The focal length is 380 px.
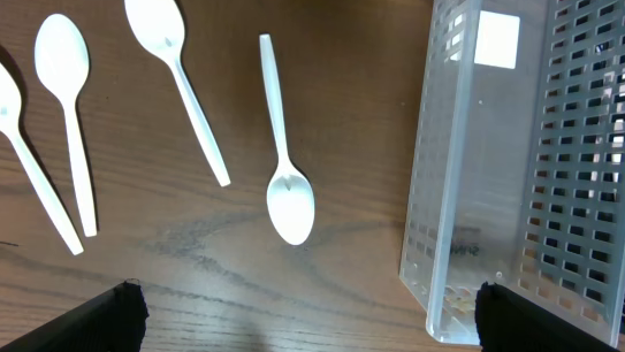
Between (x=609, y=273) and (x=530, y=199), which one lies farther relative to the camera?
(x=530, y=199)

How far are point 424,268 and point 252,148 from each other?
0.158 metres

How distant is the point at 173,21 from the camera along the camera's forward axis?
280 millimetres

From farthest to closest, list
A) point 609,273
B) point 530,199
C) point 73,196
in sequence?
point 530,199, point 73,196, point 609,273

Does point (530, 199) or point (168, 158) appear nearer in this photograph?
point (168, 158)

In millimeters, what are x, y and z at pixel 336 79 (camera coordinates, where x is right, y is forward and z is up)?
(20, 305, 78)

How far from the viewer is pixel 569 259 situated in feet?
0.908

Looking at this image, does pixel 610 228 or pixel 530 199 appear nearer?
pixel 610 228

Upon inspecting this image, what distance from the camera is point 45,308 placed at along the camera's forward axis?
0.282 meters

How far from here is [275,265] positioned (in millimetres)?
305

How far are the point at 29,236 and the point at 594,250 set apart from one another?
1.347 ft

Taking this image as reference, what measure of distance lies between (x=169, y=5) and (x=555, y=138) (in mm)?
322

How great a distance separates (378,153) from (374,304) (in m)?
0.128

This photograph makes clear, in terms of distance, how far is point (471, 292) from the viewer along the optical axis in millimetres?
326

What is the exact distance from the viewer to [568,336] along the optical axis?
0.217 ft

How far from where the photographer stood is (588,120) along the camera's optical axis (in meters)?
0.276

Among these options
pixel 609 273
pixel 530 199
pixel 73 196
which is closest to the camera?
pixel 609 273

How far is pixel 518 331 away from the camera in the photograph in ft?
0.255

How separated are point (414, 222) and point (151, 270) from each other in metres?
0.212

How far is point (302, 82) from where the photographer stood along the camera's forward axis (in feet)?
0.987

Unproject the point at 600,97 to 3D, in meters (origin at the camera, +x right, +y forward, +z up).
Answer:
(0.206, 0.268, 0.057)

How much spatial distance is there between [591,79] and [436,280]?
193 millimetres

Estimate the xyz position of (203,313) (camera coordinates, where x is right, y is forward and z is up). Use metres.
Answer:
(-0.088, 0.299, -0.110)
